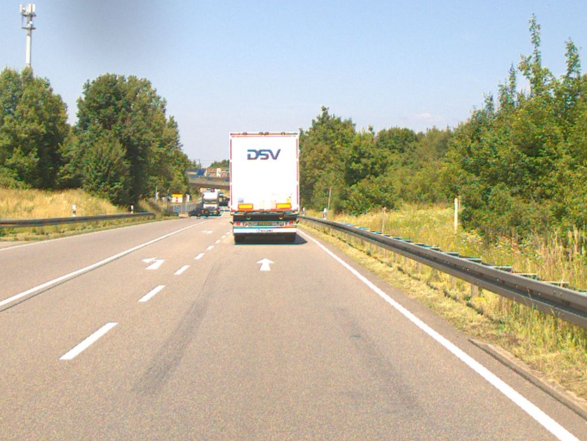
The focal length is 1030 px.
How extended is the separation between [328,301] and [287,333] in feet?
13.1

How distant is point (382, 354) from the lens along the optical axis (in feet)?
34.5

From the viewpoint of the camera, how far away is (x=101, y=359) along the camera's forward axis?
395 inches

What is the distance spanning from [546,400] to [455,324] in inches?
201

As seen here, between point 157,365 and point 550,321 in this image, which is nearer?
point 157,365

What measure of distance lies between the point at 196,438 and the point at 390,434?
1293 mm

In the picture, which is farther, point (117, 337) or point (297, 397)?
point (117, 337)

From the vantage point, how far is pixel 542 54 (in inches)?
1046

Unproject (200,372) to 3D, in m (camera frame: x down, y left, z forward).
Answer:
(1.30, 0.83, 9.29)

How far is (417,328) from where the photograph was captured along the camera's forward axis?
42.0 ft

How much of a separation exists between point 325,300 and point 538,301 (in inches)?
219

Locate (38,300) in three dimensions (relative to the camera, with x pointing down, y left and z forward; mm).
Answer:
(1174, 3931, 15942)

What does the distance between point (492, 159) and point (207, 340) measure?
19.6 m

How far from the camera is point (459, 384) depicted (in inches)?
340

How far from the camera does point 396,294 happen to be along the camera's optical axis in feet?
57.2

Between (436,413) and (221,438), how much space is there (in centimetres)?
168

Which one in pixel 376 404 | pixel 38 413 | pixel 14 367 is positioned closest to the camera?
pixel 38 413

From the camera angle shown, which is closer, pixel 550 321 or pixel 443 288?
pixel 550 321

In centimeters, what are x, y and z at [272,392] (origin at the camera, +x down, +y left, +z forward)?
(132, 17, 834)

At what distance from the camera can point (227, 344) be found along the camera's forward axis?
11.2 meters

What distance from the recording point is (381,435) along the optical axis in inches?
268

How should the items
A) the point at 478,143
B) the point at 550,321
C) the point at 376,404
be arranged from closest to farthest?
the point at 376,404 < the point at 550,321 < the point at 478,143

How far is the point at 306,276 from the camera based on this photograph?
21.6 meters
